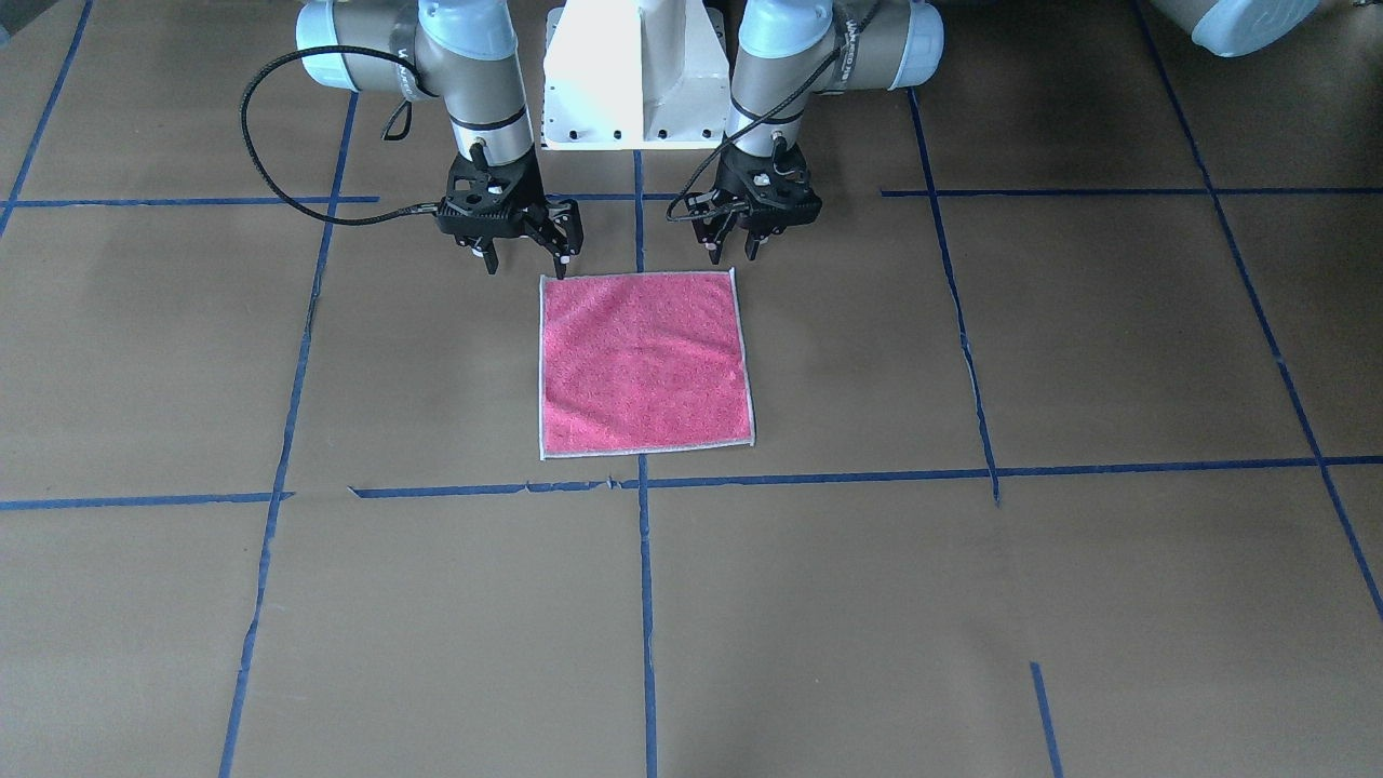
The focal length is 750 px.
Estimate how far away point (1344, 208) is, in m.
1.043
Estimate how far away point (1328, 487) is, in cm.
87.6
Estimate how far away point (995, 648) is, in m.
0.777
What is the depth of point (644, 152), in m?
1.026
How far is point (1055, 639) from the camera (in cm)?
78.2
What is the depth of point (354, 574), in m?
0.780
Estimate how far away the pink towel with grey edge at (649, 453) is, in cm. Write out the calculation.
Endpoints: (546, 461), (752, 445)
Physical size ~ 23.5 cm
Apparent size = sqrt((752 - 546)**2 + (461 - 445)**2) = 207 px
Depth = focal length * physical size / apparent size = 750 * 23.5 / 207 = 85.1 cm
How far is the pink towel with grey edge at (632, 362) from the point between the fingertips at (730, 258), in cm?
18.0
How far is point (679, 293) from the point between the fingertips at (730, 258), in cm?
7.7
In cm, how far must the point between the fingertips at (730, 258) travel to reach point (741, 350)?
11.7
